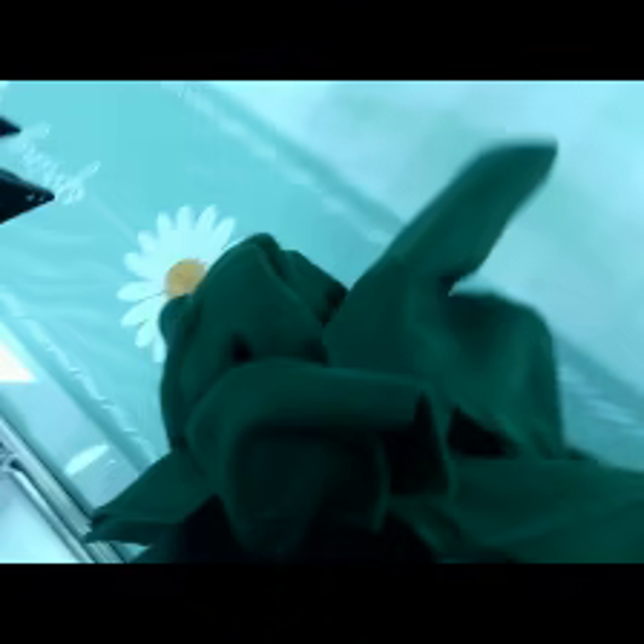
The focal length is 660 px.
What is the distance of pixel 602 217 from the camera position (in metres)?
0.384

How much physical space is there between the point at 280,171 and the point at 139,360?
180 millimetres

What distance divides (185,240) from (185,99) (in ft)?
0.368

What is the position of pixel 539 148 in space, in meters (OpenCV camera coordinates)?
(0.157, -0.127, 0.400)

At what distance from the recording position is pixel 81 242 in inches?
21.54

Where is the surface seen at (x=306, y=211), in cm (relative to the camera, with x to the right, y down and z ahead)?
(1.9, -10.3, 46.4)

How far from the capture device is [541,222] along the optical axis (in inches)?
15.66

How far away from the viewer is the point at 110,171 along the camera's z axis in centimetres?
54.0

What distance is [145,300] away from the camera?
516 mm

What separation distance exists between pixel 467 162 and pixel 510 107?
0.132ft

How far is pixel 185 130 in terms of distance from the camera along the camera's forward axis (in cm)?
51.2

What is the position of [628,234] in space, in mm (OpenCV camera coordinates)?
(199, -71, 378)

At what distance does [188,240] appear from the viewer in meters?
0.503

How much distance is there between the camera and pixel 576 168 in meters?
0.391

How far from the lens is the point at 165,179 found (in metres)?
0.517

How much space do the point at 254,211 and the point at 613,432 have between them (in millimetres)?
277

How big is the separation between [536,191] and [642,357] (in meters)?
0.116

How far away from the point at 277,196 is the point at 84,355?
20.3 cm
